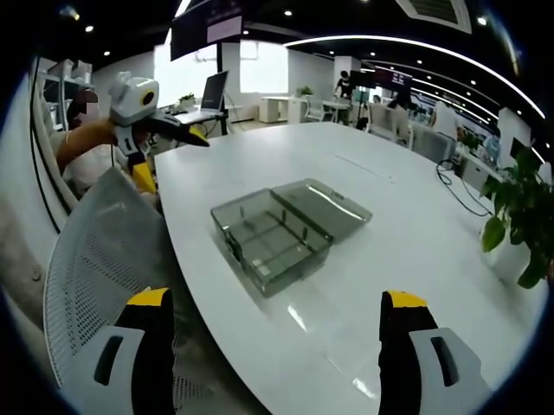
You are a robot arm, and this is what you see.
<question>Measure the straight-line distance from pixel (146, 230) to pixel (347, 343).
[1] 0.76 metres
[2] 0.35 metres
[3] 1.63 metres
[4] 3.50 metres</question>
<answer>2</answer>
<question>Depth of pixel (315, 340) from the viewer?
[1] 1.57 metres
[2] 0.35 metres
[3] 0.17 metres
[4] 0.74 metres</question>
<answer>3</answer>
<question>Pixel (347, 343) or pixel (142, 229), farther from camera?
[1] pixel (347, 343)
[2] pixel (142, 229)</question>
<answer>2</answer>
